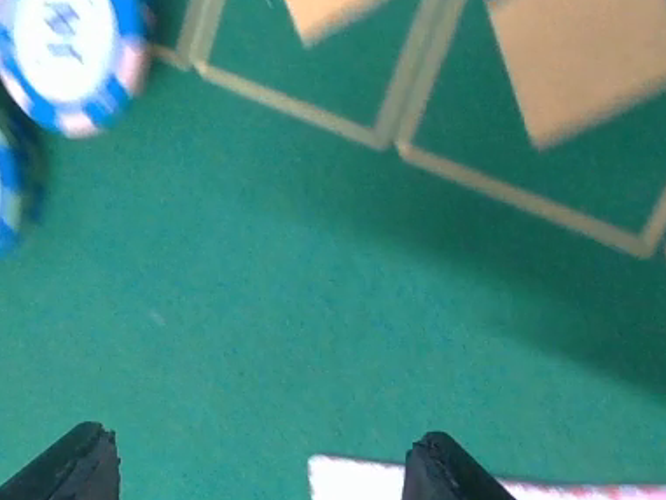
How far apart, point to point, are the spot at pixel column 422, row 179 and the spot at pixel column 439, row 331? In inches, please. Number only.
1.1
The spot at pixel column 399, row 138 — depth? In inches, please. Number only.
4.8
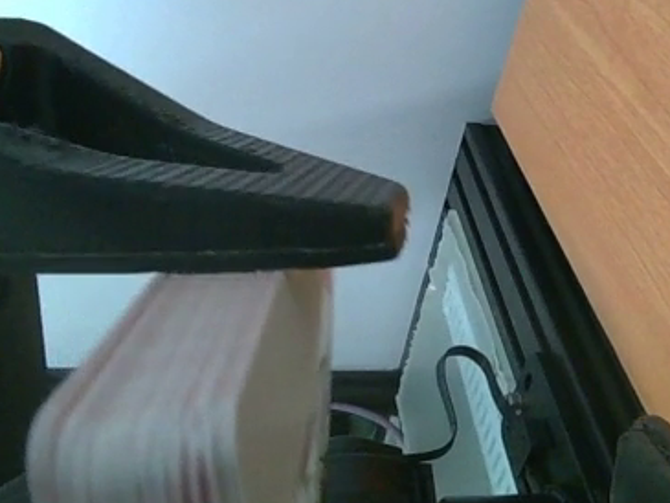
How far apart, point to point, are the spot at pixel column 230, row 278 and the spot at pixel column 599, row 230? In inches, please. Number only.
10.8
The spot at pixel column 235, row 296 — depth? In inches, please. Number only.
2.7
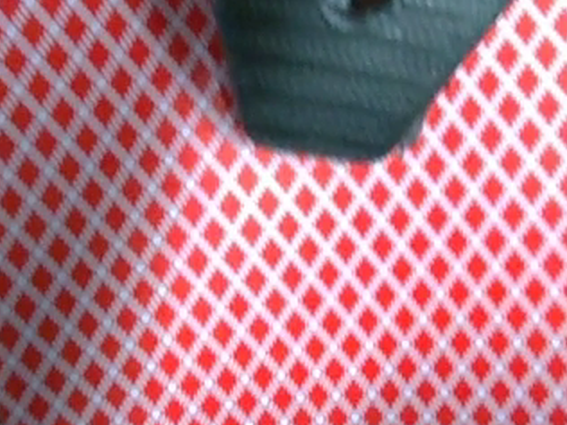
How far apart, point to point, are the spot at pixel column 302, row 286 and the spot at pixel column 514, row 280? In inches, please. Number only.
0.8
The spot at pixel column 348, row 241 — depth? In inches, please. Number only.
2.7
